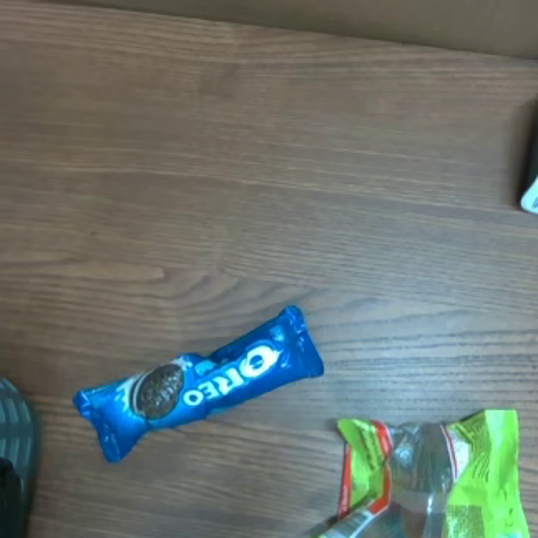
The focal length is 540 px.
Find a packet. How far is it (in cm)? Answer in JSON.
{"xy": [430, 520], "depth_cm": 38.6}
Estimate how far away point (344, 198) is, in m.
0.487
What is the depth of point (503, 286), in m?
0.472
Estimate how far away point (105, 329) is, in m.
0.463
